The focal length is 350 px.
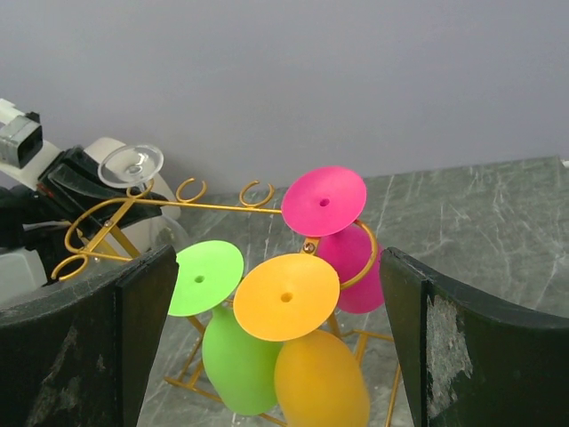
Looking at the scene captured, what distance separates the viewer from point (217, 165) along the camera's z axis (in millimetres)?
837

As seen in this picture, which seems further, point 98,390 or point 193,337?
point 193,337

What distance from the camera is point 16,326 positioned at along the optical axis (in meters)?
0.06

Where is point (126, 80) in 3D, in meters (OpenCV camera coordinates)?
(-0.329, -0.261, 0.693)

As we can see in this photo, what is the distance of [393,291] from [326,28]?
56.0cm

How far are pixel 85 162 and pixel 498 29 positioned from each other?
24.73 inches

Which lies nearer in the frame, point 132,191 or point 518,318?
point 518,318

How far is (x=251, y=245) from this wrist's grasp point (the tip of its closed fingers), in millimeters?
610

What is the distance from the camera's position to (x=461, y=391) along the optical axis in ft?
0.27

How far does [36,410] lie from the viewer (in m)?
0.07

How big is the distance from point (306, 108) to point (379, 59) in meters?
0.16

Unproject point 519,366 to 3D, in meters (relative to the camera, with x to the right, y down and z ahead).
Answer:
(0.041, 0.028, 0.062)

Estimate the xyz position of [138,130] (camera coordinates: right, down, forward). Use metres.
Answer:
(-0.344, -0.181, 0.783)

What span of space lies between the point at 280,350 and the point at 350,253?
4.49 inches

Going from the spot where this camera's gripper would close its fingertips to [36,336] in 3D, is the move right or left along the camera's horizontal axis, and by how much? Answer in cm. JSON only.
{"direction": "left", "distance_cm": 4.5}

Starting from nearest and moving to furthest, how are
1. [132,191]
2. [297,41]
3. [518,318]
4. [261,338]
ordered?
1. [518,318]
2. [261,338]
3. [132,191]
4. [297,41]

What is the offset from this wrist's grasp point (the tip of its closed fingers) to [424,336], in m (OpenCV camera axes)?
(0.042, 0.020, -0.047)

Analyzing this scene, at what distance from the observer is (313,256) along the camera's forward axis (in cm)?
26.3

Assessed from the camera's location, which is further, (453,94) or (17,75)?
(17,75)

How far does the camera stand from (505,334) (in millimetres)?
66

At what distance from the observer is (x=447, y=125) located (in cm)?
68.6

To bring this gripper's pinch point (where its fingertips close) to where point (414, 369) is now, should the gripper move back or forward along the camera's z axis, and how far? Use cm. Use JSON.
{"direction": "back", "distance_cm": 4.0}

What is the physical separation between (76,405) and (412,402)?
95 millimetres

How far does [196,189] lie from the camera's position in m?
0.90

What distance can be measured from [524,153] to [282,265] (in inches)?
26.71

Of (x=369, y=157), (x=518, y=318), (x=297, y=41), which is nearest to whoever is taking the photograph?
(x=518, y=318)

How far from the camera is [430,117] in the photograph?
2.226ft
